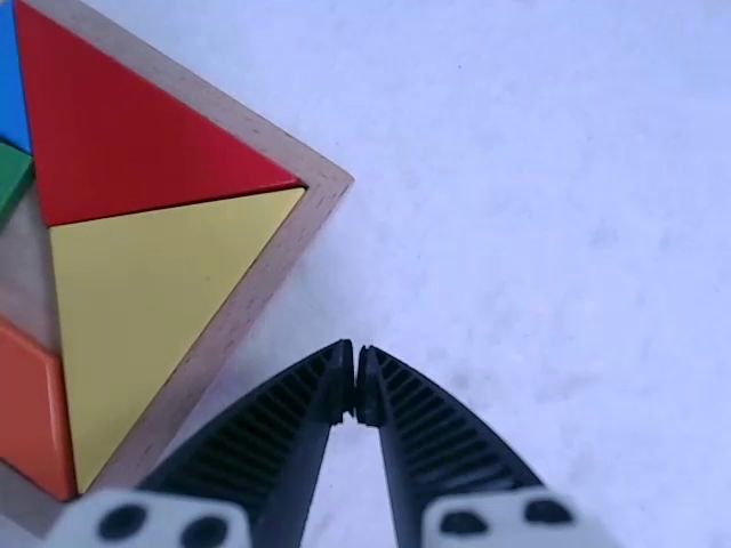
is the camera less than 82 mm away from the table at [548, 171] no
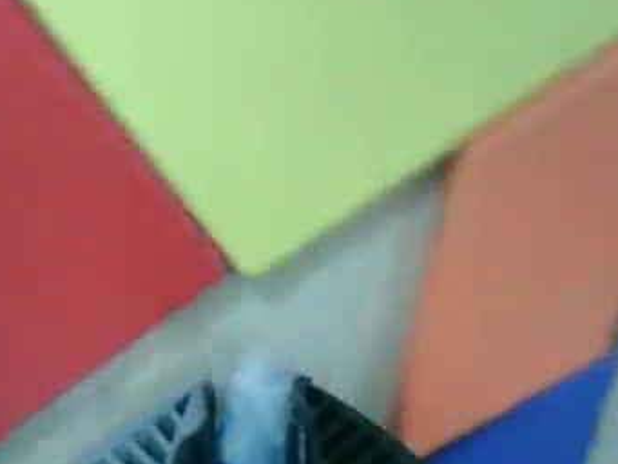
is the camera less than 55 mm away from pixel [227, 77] no
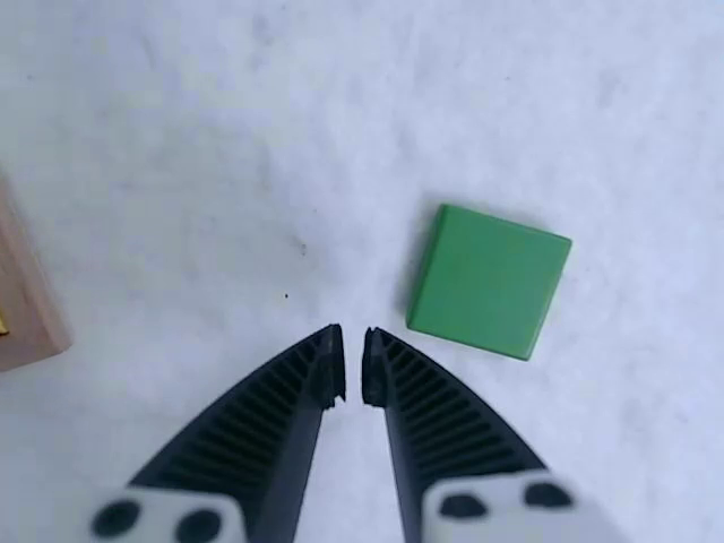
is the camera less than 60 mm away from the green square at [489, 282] no
